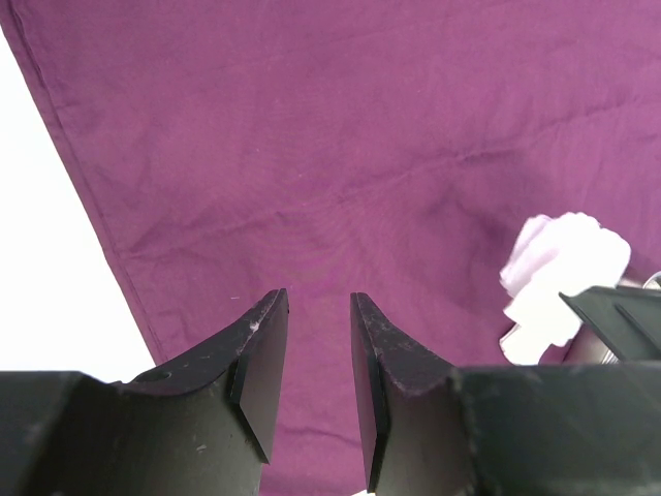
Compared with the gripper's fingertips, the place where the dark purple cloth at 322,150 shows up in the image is higher.
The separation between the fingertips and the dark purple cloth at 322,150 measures 21 centimetres.
